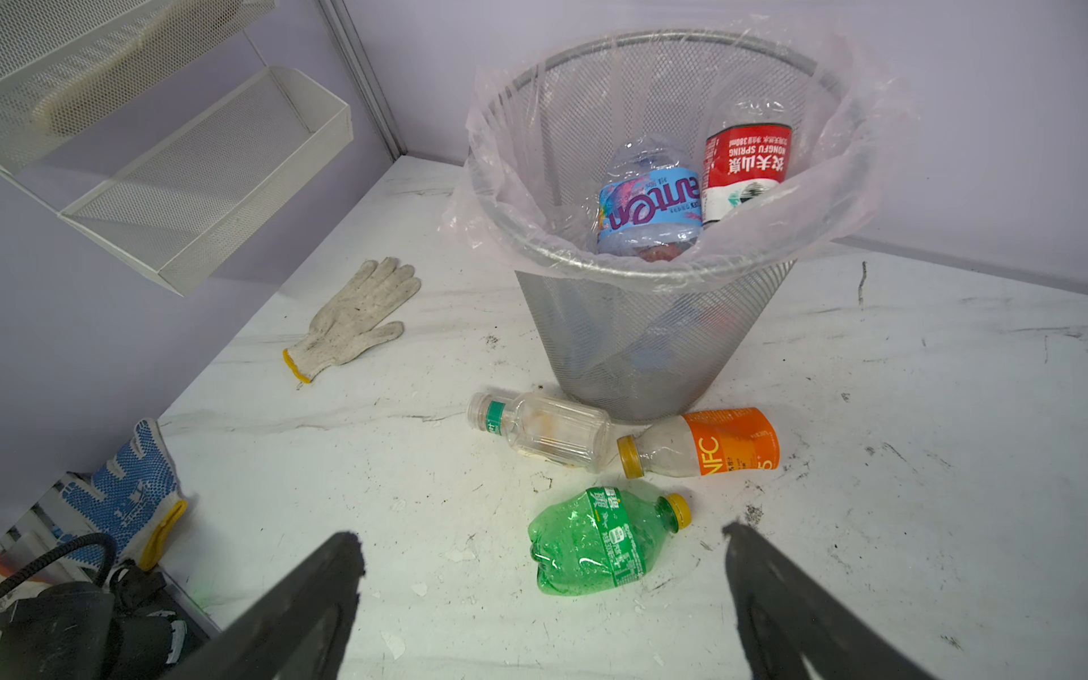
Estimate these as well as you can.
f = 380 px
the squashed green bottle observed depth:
34.8 cm
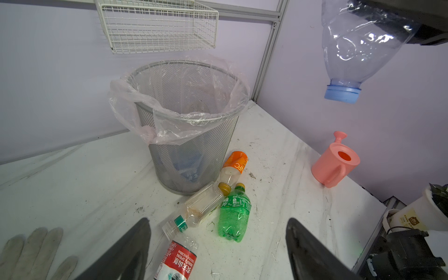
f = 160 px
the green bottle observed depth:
41.5 cm
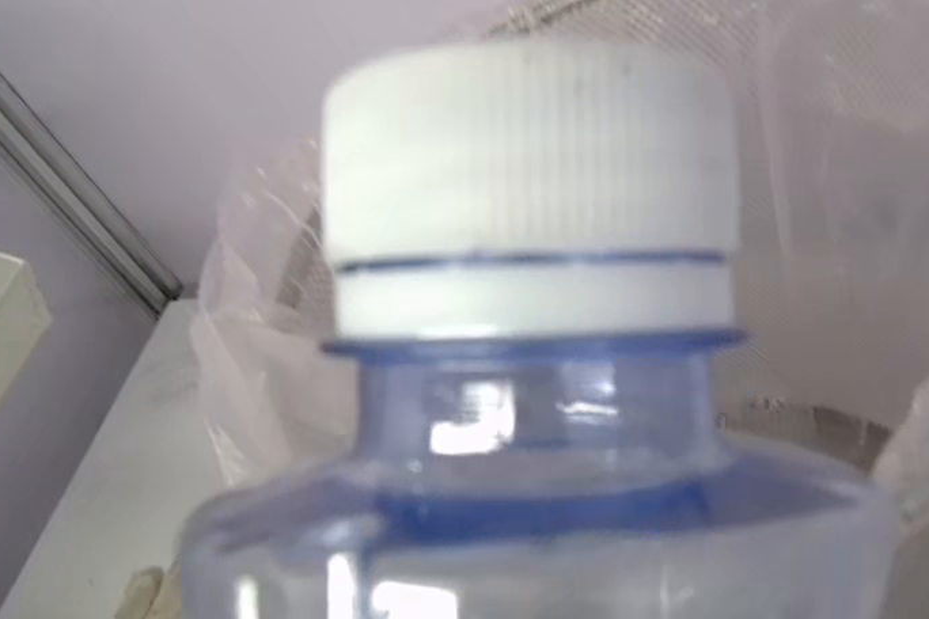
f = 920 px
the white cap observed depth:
6.3 cm
